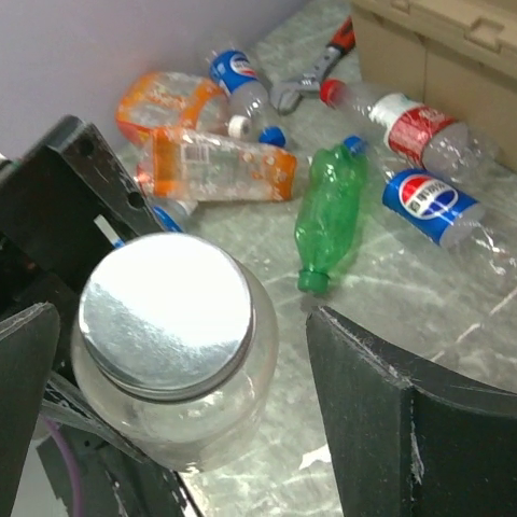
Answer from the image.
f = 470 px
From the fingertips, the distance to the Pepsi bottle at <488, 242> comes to 17in.
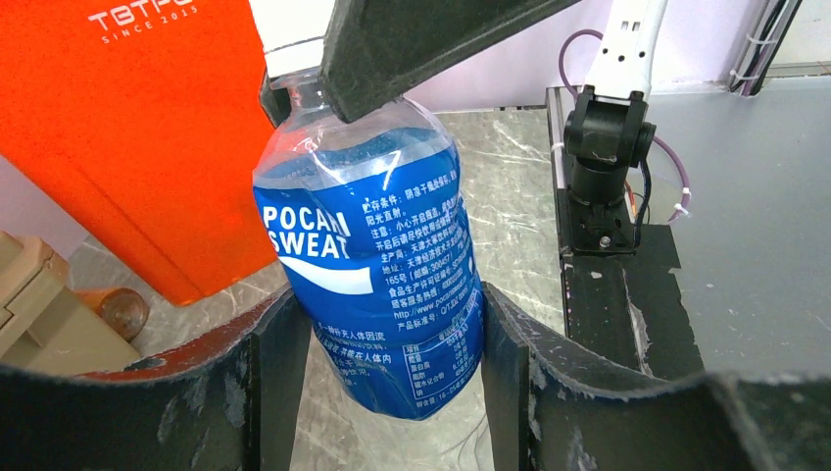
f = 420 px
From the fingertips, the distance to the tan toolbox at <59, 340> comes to 15in.
